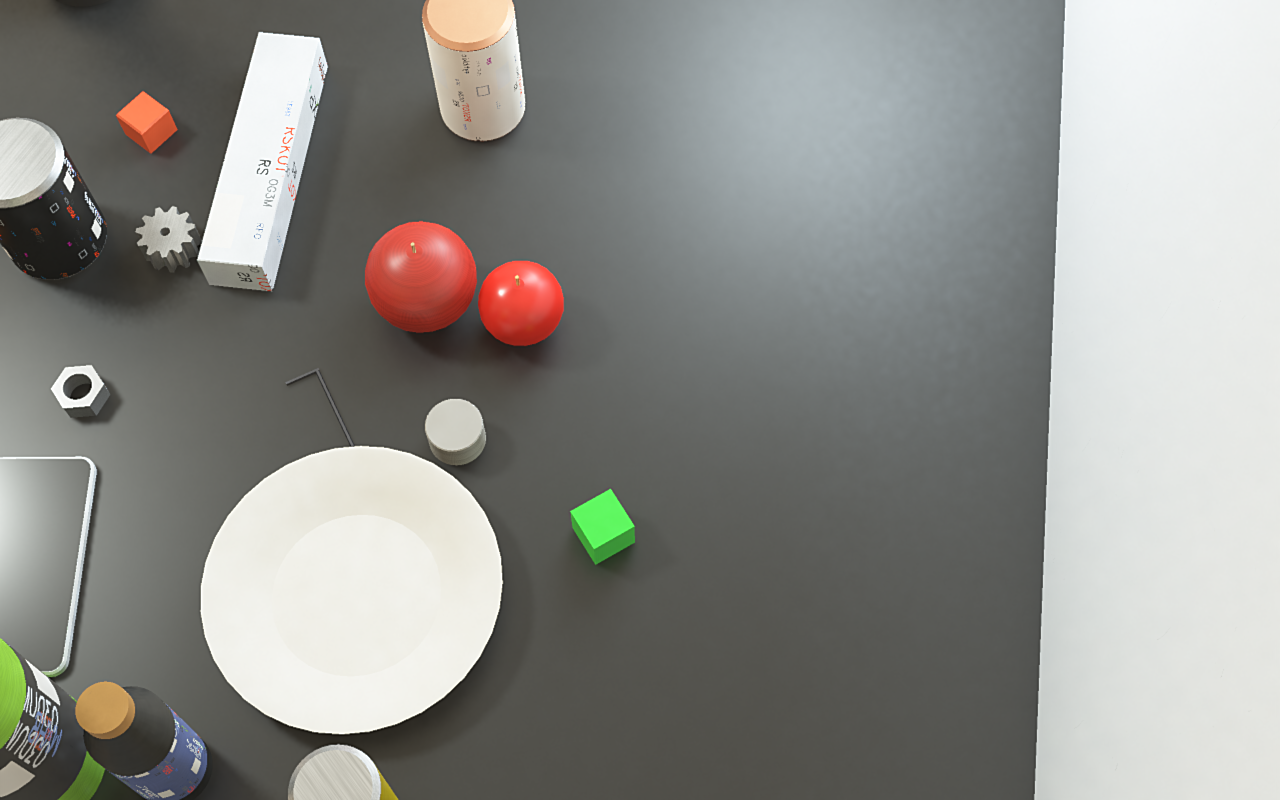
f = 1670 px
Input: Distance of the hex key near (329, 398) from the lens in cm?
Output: 119.7
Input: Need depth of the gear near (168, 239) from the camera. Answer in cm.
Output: 123.1
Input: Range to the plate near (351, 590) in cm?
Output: 113.5
